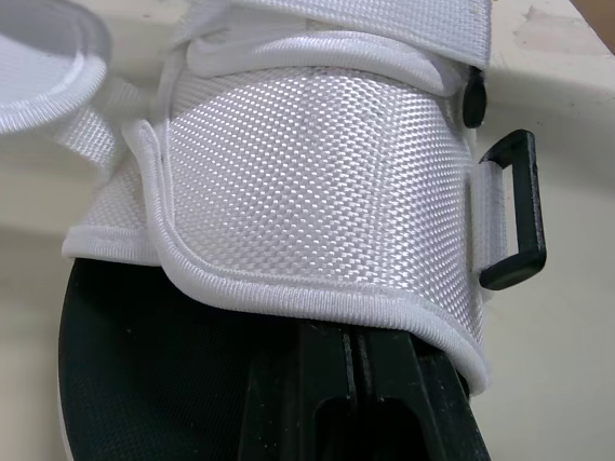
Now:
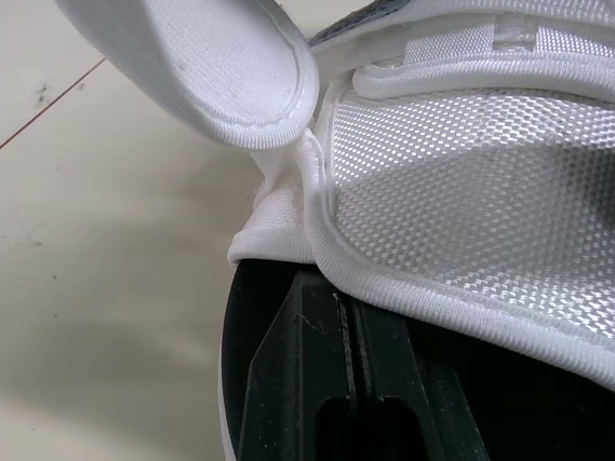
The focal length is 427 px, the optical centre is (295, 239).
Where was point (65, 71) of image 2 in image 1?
out of view
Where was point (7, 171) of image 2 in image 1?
out of view
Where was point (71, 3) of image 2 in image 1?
out of view
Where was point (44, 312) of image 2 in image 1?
out of view
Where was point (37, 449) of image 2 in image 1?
out of view
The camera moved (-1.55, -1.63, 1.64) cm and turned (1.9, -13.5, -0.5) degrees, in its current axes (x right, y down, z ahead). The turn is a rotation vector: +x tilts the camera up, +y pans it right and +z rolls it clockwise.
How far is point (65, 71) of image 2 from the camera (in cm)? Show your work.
Same point in image 1: out of view, so can't triangulate
Estimated depth ≈ 24.7 cm
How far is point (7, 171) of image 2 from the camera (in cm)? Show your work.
Same point in image 1: out of view, so can't triangulate
Estimated depth ≈ 18.3 cm
